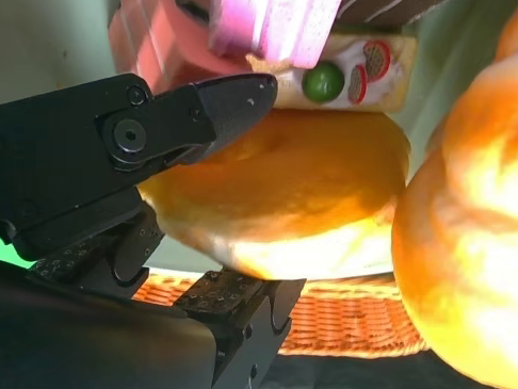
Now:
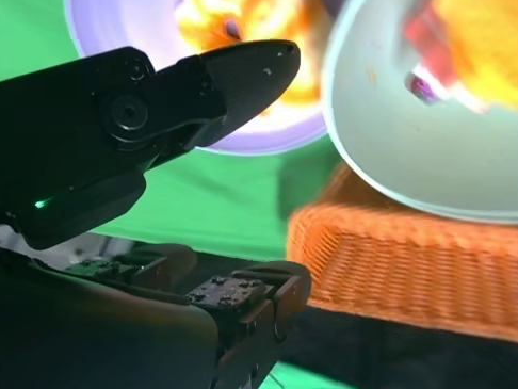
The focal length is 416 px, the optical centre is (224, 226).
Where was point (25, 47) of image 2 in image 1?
out of view
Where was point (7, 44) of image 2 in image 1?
out of view
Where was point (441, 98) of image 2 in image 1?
hidden
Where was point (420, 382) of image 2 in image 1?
[295, 374]
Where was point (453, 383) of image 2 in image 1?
[326, 371]
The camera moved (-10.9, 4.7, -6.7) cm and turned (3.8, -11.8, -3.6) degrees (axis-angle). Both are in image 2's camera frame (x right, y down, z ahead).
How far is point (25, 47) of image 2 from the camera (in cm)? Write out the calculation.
Same point in image 1: out of view, so can't triangulate
Estimated depth ≈ 31.9 cm
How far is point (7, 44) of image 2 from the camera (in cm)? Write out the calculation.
Same point in image 1: out of view, so can't triangulate
Estimated depth ≈ 31.9 cm
